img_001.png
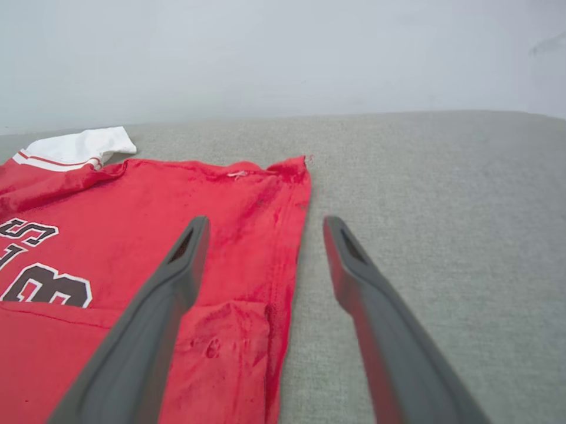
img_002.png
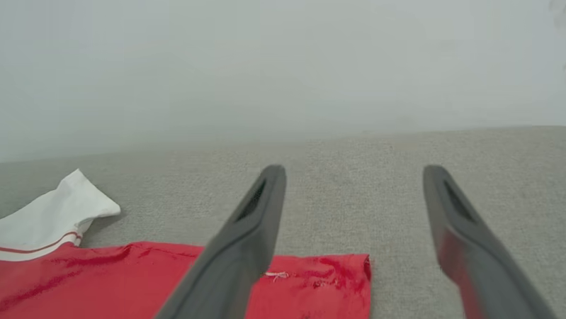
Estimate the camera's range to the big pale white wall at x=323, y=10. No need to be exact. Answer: Approximately 0.52 m.
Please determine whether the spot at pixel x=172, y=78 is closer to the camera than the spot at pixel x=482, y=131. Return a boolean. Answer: False
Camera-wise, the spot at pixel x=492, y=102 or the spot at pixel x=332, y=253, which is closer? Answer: the spot at pixel x=332, y=253
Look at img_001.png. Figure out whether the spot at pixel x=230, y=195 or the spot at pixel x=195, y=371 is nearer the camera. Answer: The spot at pixel x=195, y=371 is closer.
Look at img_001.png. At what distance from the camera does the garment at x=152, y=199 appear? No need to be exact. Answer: The garment at x=152, y=199 sits about 0.26 m away.
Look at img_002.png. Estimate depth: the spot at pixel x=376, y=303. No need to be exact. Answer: Depth: 0.24 m.
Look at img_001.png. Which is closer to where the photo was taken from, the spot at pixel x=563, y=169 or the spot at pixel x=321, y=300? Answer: The spot at pixel x=321, y=300, by the look of it.
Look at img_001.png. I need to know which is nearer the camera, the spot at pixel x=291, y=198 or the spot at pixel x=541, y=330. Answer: I'd say the spot at pixel x=541, y=330.
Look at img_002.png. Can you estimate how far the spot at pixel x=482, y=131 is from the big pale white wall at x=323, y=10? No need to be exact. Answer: They're about 0.29 m apart.
